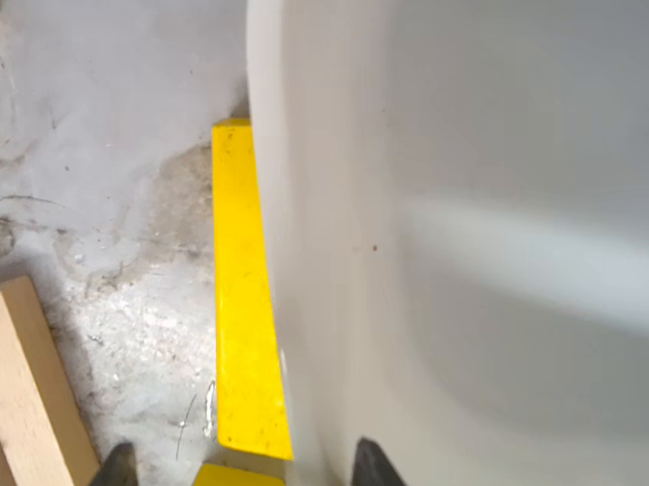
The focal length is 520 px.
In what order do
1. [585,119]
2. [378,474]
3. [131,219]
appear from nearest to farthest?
[378,474] → [585,119] → [131,219]

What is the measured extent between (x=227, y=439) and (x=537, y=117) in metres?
0.12

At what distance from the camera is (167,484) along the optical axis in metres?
0.18

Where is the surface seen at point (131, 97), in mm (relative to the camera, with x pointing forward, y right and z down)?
(143, -58, -41)

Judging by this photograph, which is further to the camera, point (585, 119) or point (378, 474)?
point (585, 119)

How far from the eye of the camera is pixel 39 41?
0.14 metres

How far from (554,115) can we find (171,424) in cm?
14.3

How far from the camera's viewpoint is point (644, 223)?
134 mm

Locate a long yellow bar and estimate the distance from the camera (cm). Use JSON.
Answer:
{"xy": [244, 277], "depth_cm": 13.9}

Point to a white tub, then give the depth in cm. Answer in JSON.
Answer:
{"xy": [639, 119], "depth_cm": 12.7}

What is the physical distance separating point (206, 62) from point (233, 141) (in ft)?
0.09

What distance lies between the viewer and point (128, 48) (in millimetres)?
139

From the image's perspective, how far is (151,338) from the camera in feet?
0.55

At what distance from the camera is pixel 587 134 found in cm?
13.0

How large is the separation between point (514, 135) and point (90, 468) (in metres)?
0.17

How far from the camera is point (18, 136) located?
0.15 meters

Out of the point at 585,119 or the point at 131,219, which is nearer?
the point at 585,119

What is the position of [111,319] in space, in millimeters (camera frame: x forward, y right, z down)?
(167, -72, 23)

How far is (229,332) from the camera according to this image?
145mm
